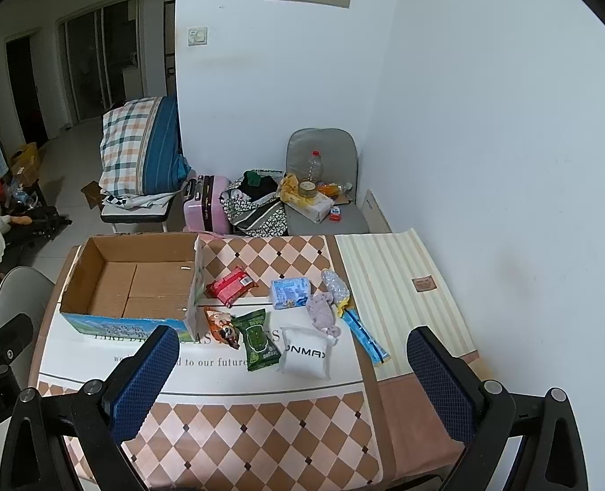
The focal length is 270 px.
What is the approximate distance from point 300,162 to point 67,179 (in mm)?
2495

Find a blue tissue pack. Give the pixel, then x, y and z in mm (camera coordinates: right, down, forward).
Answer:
(291, 293), at (-26, 112, 635)

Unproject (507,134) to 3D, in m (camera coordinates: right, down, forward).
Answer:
(0.489, -0.265, 0.474)

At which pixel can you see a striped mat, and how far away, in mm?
(402,290), 713 mm

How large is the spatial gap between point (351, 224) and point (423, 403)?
3.041ft

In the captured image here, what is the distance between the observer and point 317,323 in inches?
23.27

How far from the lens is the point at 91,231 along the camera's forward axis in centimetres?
157.7

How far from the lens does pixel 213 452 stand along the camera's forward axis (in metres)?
0.38

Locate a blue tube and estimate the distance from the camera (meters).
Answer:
(365, 338), 0.579 meters

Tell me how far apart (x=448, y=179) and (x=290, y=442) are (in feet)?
2.62

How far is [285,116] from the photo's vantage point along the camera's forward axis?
1222mm

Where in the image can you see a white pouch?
(305,352)

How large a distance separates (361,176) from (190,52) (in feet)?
3.49

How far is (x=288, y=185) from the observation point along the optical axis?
132.6cm

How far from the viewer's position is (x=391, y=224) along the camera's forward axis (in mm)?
1106

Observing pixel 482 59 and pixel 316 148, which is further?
pixel 316 148

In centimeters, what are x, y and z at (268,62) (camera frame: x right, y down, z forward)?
(-14.5, -81.4, 101.2)

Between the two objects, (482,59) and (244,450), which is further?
(482,59)

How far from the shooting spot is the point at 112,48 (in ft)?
7.94

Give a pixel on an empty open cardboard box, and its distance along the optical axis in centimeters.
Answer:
(135,281), 61.4 centimeters

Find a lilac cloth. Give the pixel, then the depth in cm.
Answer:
(323,312), 59.8 cm

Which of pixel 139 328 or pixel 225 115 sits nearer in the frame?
pixel 139 328

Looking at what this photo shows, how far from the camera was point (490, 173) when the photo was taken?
55.2 cm
